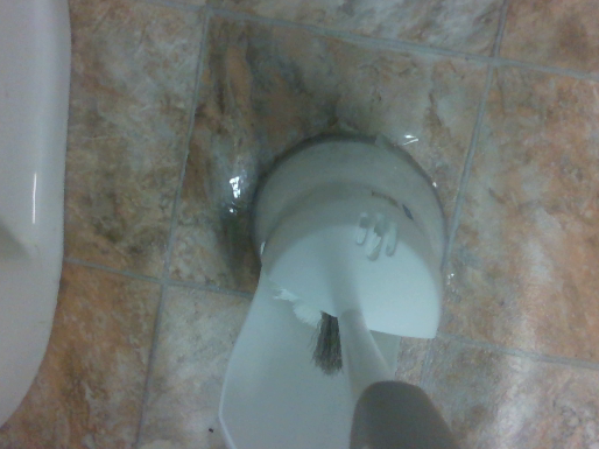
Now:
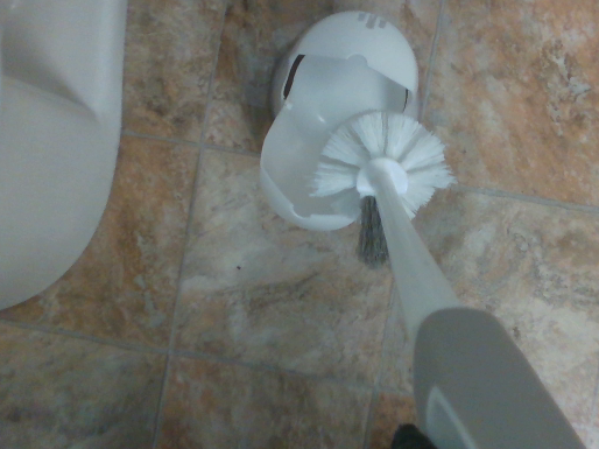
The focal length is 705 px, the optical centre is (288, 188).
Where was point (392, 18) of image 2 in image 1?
[413, 126]
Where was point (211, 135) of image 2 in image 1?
[177, 269]
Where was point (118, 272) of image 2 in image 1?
[64, 429]
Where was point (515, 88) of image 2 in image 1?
[574, 225]
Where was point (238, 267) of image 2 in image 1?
[210, 429]
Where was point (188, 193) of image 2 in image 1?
[148, 338]
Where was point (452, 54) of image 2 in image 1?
[492, 177]
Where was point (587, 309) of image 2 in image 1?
out of view
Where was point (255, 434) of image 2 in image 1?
out of view
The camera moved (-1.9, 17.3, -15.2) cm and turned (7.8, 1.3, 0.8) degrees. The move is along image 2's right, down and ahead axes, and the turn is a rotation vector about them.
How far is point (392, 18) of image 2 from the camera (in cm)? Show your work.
In image 1: (413, 126)
Lens distortion: small
Without the rotation = (413, 126) rotated by (-7.8, -1.3, -0.8) degrees = (396, 221)
Shift in y = 221 − 18 = 203 px
Pixels from centre = 221 − 188 = 33 px
Depth = (focal length × move down − pixels from centre × move ahead) / shift = (705 × 17.3 − 33 × (-15.2)) / 203 = (12196.5 − (-501.6)) / 203 = 12698.1 / 203 = 62.6 cm
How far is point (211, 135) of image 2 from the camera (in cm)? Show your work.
In image 1: (177, 269)
Lens distortion: small
Without the rotation = (177, 269) rotated by (-7.8, -1.3, -0.8) degrees = (159, 371)
Shift in y = 371 − 135 = 236 px
Pixels from centre = 371 − 188 = 183 px
Depth = (focal length × move down − pixels from centre × move ahead) / shift = (705 × 17.3 − 183 × (-15.2)) / 236 = (12196.5 − (-2781.6)) / 236 = 14978.1 / 236 = 63.5 cm
